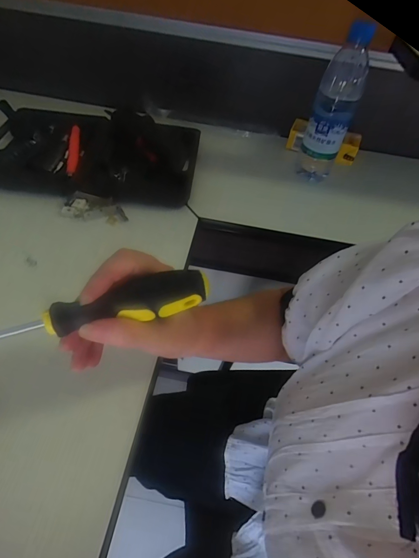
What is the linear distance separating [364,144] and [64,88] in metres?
0.624

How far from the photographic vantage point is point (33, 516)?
26.2cm

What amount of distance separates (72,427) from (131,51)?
23.04 inches

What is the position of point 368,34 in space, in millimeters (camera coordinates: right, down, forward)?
(206, -318, 423)

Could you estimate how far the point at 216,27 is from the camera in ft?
1.717

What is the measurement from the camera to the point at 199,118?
661 mm

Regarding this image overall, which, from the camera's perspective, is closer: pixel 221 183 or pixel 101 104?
pixel 221 183

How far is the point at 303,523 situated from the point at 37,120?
70.0 cm

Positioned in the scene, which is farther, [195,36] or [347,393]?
[195,36]

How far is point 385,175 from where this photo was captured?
61.5 centimetres

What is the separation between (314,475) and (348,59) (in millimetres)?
523

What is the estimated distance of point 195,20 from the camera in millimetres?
519

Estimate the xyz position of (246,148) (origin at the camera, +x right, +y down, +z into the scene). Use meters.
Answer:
(0.071, -0.252, 0.627)

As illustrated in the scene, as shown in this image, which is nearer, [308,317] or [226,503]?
[308,317]

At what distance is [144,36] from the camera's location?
1.759 ft

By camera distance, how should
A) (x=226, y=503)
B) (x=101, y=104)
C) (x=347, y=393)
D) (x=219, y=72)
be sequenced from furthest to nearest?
(x=101, y=104), (x=219, y=72), (x=226, y=503), (x=347, y=393)

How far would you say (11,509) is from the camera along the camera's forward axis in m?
0.263

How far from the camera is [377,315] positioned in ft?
0.825

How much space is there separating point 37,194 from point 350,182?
0.530 metres

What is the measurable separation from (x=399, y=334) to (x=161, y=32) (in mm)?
588

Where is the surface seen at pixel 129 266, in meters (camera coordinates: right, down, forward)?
(-0.053, -0.008, 0.216)

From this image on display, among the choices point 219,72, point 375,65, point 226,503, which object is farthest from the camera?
point 219,72

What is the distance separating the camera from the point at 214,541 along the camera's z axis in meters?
0.461
